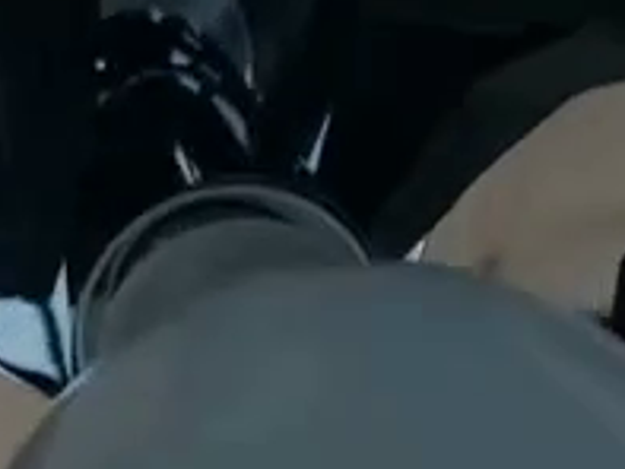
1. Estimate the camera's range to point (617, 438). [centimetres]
7 centimetres from the camera.
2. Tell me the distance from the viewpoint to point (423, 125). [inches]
Point (423, 125) sits about 6 inches away.
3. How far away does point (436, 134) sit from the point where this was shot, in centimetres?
The depth is 14 centimetres.
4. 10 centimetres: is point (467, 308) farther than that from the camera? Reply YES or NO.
NO
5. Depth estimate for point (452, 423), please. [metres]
0.07 metres, roughly.
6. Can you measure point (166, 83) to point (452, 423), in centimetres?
Approximately 11 centimetres.
